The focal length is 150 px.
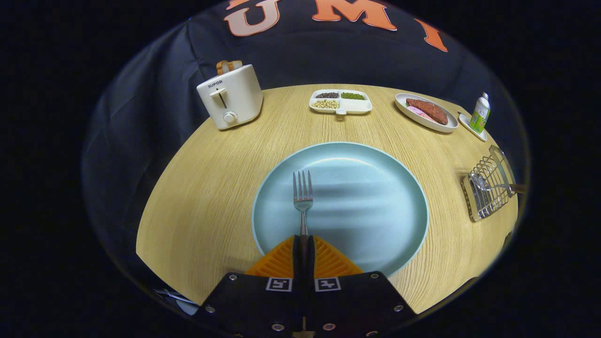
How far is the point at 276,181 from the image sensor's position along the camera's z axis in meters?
0.20

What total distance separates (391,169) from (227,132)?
374 mm

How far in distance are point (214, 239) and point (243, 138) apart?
24.5 centimetres

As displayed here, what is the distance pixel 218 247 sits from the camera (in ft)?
0.52

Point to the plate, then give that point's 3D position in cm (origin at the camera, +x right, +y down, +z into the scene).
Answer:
(375, 211), at (8.4, 5.0, 16.6)

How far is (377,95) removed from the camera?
40.3 cm

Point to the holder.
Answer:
(486, 192)

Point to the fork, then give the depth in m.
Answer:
(303, 197), 0.191 m

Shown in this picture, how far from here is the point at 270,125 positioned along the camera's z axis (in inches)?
13.11

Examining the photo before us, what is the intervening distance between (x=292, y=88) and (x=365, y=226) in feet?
1.92

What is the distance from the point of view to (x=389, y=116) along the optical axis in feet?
1.02

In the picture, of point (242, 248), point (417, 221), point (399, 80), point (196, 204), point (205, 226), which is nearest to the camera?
point (417, 221)

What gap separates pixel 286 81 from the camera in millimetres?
572

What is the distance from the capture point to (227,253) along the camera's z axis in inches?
6.03

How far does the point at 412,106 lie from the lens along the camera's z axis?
0.988ft

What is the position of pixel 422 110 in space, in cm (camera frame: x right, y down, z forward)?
(31.6, -20.2, 28.9)

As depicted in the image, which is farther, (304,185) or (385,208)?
(304,185)

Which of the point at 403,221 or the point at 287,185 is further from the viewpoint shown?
the point at 287,185

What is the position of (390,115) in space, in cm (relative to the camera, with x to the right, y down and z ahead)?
(21.2, -17.1, 31.3)

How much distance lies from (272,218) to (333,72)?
2.184ft
